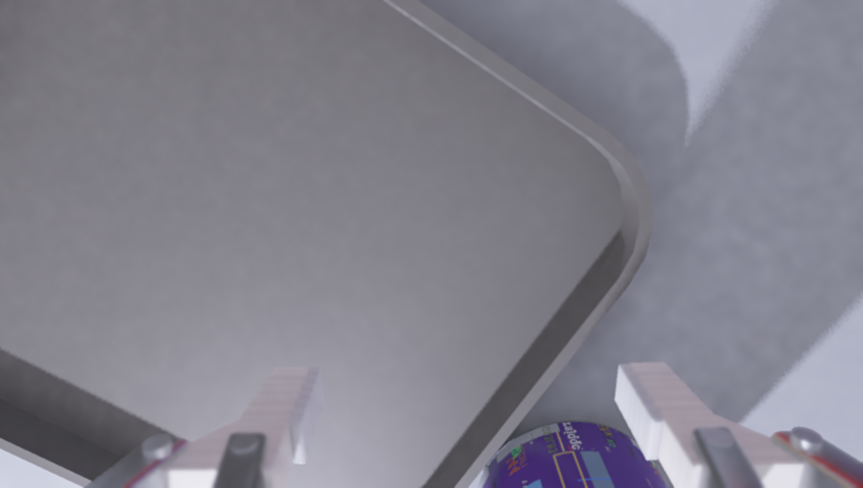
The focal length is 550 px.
the tray at (292,232) offset from gripper (L/R) = Left 6 centimeters
lateral gap from the jaws to point (72,140) = Left 13 centimeters
fingertip-to-point (50,382) lateral offset = Left 15 centimeters
TCP correction for point (655,8) = Right 6 centimeters, then up 8 centimeters
point (72,140) vertical offset from gripper line, end-effector frame = Up 4 centimeters
remaining stroke from the fingertips to the tray at (292,232) = 7 centimeters
